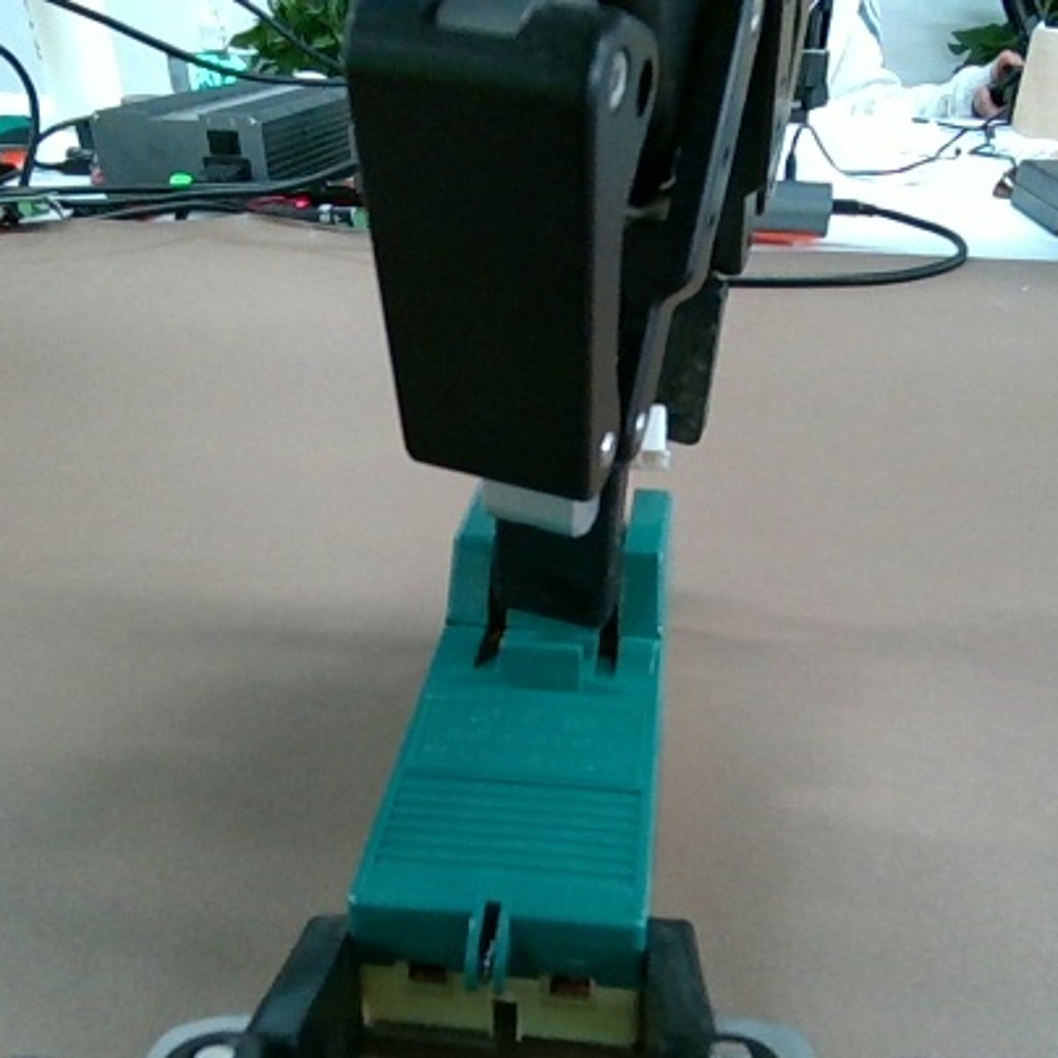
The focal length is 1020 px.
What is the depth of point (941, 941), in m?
0.17
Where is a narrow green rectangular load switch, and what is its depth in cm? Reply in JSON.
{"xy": [501, 891], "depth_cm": 14.6}
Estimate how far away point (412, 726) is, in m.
0.17
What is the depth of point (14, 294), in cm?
49.5
